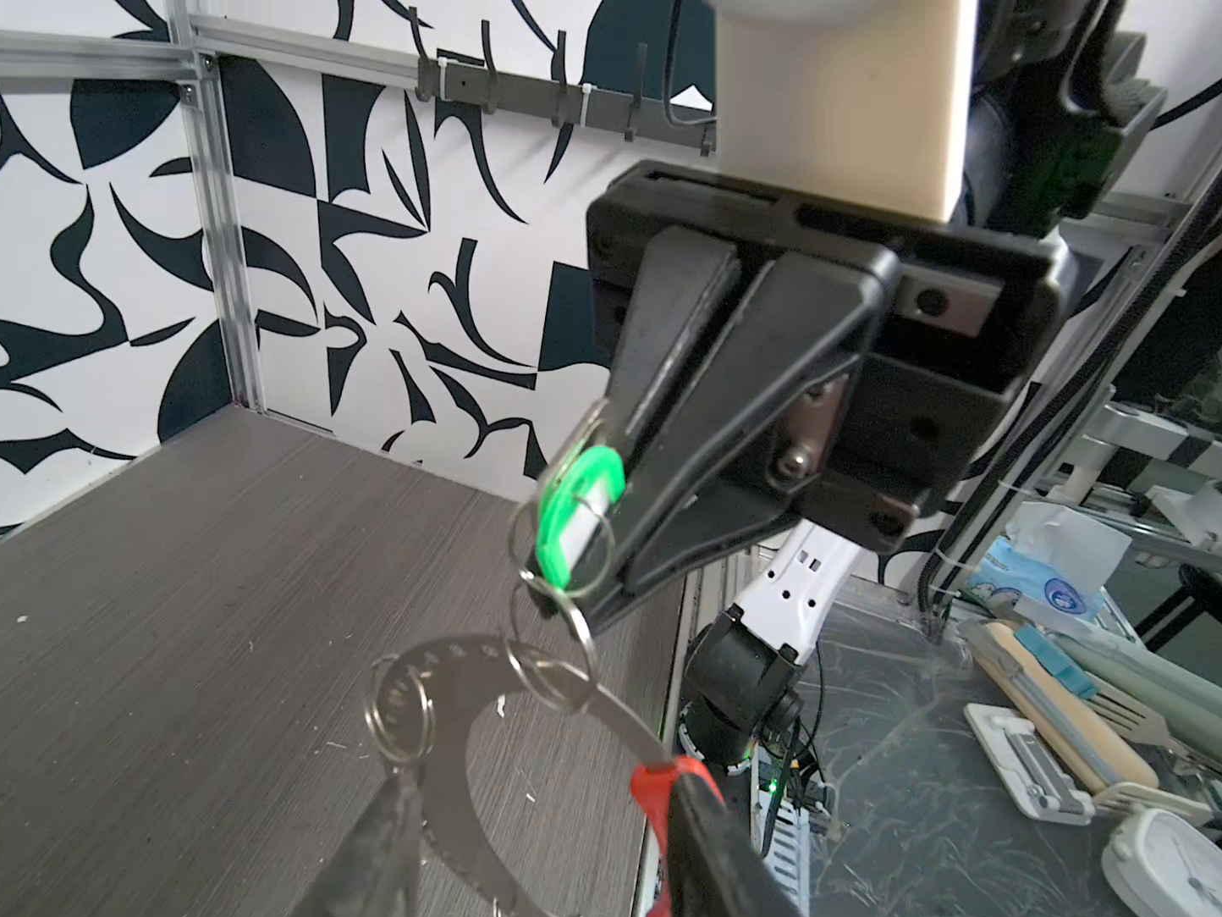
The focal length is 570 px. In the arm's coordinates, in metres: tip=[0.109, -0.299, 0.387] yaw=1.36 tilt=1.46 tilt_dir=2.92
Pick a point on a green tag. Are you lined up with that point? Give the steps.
Green tag: pixel (595, 477)
Spot straight below the gripper: below the image
Gap right in the image: about 0.005 m
Gap up in the image: about 0.029 m
Image right, in the arm's axes = (cos(yaw), sin(yaw)) = (cos(1.36), sin(1.36)) = (0.209, 0.978)
Image up, in the arm's axes = (-sin(yaw), cos(yaw)) = (-0.978, 0.209)
Move = gap right * image right + gap up * image up = 0.005 * (0.209, 0.978) + 0.029 * (-0.978, 0.209) = (-0.027, 0.011) m
Goal = tip + move = (0.109, -0.299) + (-0.027, 0.011) = (0.082, -0.288) m
Length of the move = sqrt((-0.027)^2 + 0.011^2) = 0.029 m
Lined up (within 0.02 m)? 0.029 >= 0.02, so no
